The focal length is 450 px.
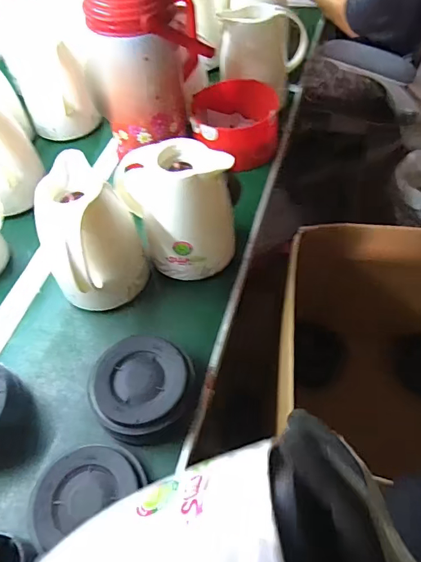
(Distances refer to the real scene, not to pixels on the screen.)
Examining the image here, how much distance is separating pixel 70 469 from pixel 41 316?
24.7 cm

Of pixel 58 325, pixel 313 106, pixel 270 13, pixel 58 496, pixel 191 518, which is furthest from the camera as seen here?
pixel 313 106

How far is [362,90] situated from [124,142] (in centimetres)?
85.4

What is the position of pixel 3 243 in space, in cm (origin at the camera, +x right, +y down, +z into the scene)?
(-34.1, -6.2, 74.0)

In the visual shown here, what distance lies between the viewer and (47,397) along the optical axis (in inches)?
24.01

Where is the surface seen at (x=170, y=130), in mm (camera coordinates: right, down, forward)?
(-74, -282, 844)

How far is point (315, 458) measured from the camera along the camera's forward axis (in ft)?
0.78

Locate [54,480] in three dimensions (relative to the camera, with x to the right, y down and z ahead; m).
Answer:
(-0.181, 0.232, 0.522)

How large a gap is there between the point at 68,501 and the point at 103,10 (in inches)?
28.01

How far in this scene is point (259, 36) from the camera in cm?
88.9

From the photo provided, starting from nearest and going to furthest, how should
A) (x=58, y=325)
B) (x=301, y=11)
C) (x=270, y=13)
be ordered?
1. (x=58, y=325)
2. (x=270, y=13)
3. (x=301, y=11)

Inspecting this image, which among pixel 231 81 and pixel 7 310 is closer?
pixel 7 310

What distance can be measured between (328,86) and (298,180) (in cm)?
28.9

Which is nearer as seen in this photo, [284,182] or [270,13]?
[270,13]

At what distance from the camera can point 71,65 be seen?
887 mm

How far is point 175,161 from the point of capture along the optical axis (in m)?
0.64

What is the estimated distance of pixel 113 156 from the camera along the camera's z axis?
90.9 centimetres

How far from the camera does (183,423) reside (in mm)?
582

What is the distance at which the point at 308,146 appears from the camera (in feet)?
4.63

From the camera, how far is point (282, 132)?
966mm

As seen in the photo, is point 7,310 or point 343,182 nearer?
point 7,310

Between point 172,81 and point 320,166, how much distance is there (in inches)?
30.34

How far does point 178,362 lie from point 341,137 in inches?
43.98
